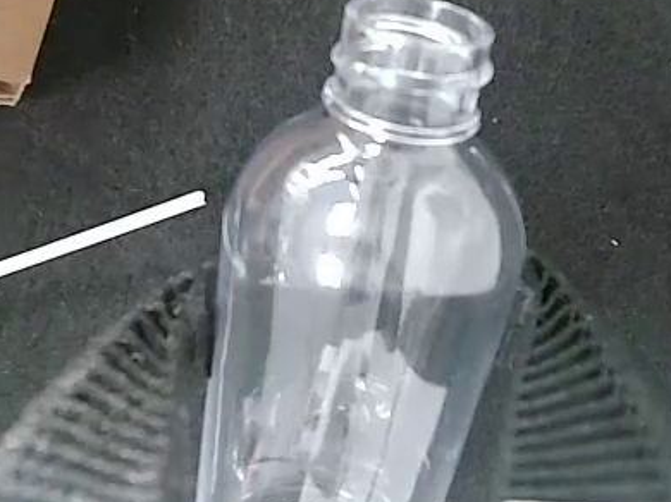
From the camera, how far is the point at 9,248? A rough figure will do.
The depth is 0.18 m.
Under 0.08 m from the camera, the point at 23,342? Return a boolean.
False
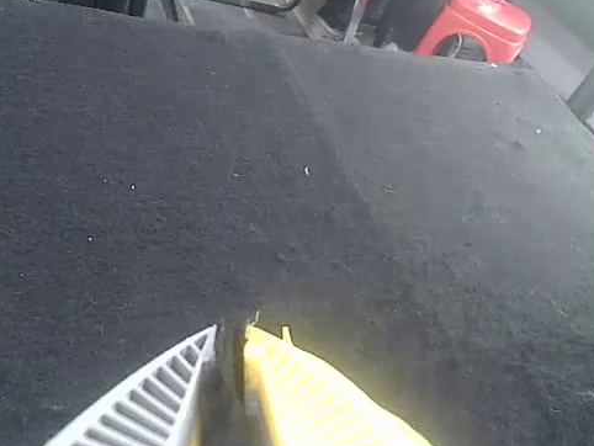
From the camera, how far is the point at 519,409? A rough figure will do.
The depth is 0.27 m.
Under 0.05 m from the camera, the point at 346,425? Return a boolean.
False
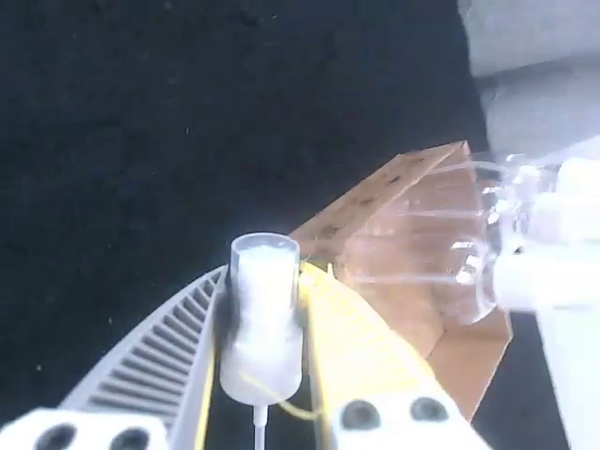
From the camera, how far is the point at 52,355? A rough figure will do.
The depth is 0.16 m.
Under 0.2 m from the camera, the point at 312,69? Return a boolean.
False
